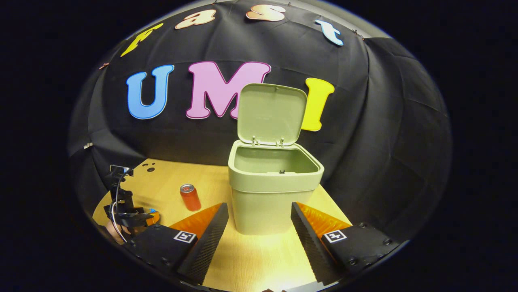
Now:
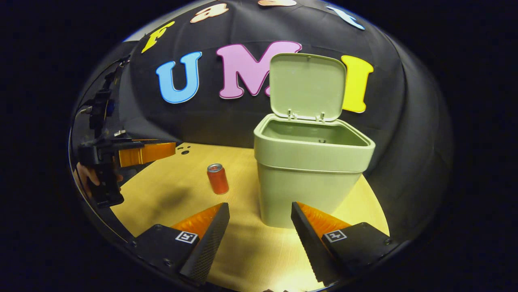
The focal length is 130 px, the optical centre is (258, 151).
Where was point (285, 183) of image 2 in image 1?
[254, 203]
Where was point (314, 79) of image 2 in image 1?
[278, 109]
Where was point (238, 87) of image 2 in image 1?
[205, 107]
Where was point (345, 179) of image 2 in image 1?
[302, 195]
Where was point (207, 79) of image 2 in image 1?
[174, 96]
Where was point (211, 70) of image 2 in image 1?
[180, 86]
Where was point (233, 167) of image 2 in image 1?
[201, 185]
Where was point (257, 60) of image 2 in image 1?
[226, 81]
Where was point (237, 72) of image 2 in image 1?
[205, 92]
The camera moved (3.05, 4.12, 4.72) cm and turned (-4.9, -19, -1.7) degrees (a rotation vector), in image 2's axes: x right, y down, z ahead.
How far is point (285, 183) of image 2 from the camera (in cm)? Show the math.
Same point in image 1: (254, 203)
Lens distortion: too large to triangulate
Depth by eye ≈ 20.5 cm
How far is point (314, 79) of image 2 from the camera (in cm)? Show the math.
Same point in image 1: (278, 109)
Lens distortion: too large to triangulate
Depth by eye ≈ 25.1 cm
